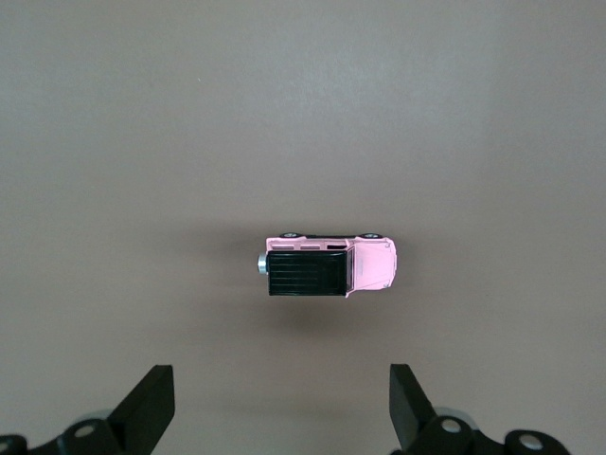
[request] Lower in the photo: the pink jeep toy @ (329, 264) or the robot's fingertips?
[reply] the robot's fingertips
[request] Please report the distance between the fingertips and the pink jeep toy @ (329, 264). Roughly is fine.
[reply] 17 cm
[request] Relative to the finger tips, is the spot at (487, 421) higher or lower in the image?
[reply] lower
